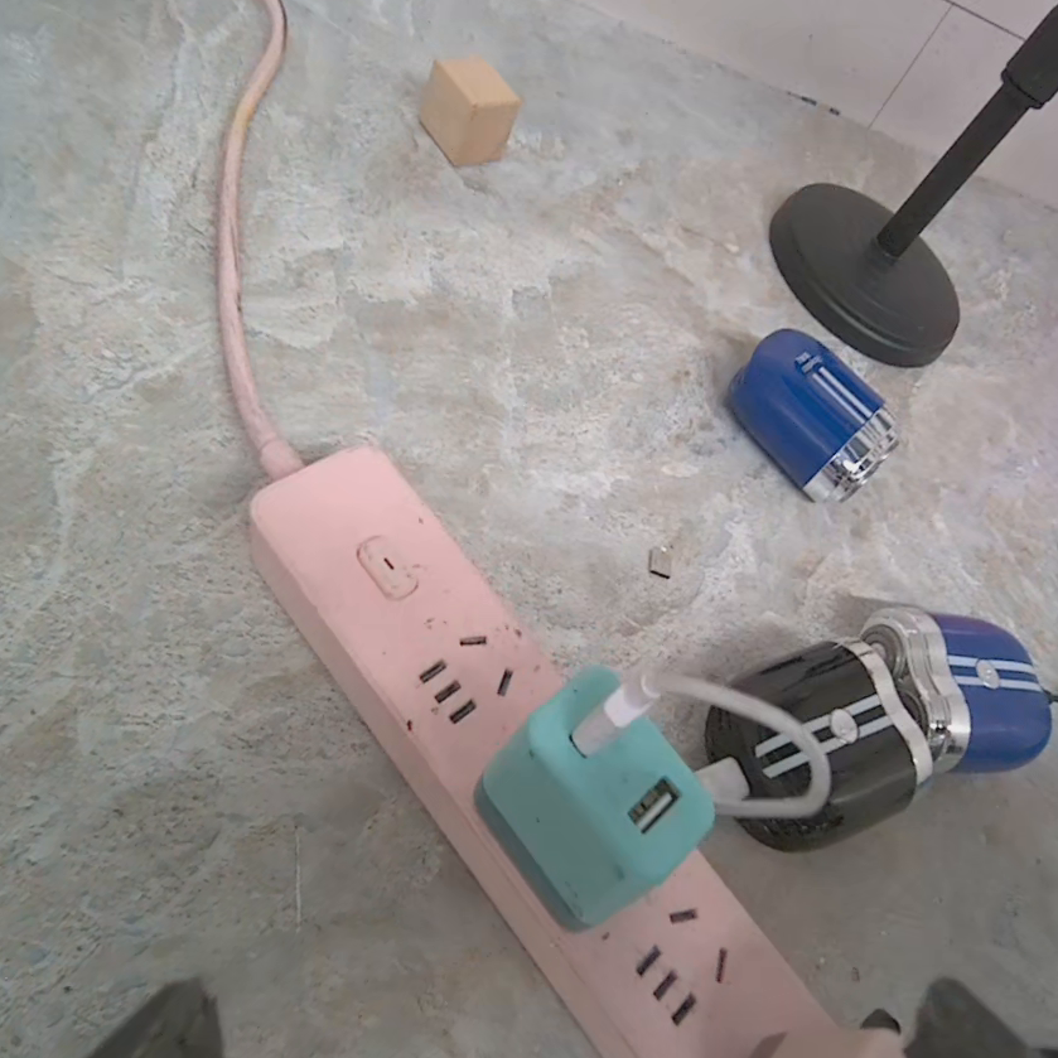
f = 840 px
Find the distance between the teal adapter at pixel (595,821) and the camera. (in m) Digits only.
0.194
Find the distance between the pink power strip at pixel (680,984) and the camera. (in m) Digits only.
0.217
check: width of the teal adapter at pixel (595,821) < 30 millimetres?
No
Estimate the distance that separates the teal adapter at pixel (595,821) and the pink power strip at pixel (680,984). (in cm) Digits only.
5.6
